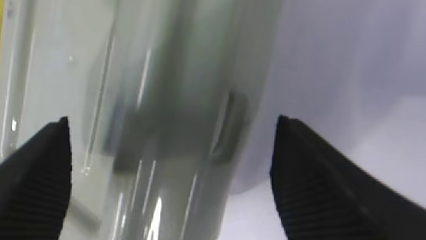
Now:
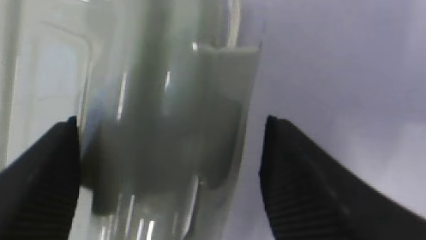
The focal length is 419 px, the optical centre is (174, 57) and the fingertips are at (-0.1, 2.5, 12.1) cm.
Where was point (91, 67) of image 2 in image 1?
out of view
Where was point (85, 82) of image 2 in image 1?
[115, 10]
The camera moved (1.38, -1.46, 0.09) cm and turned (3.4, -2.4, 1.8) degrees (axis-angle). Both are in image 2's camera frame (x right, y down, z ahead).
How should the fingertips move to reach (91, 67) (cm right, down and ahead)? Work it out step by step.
In image 1: out of view, so can't triangulate
Estimated depth: about 11.2 cm
Right of the camera = (x - centre x) * depth / focal length = (91 - 174) * 11.2 / 419 = -2.2 cm
Down from the camera = (y - centre y) * depth / focal length = (67 - 57) * 11.2 / 419 = 0.3 cm
Offset = (right, down, depth) - fingertips = (-2.2, 0.3, 11.2) - (-0.1, 2.5, 12.1) = (-2.1, -2.2, -0.9) cm
Is that point where the fingertips would close? no
